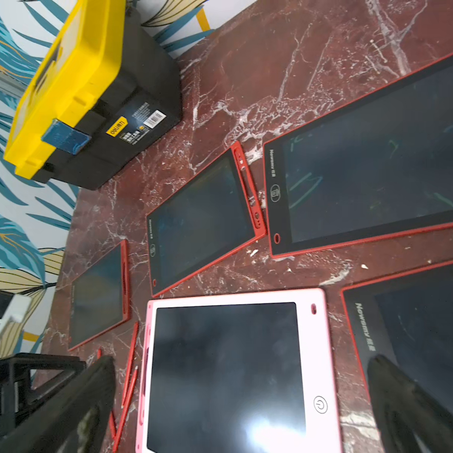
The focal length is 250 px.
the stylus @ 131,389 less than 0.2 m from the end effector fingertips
no
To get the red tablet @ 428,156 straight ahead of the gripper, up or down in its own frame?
up
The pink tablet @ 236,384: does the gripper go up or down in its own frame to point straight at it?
down
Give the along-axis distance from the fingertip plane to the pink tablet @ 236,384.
11.5 cm
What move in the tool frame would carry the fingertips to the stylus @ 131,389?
16.6 cm to the left / 29.5 cm down / 17.6 cm forward
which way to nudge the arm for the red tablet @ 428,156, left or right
right
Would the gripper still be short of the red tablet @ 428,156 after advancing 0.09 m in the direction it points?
yes
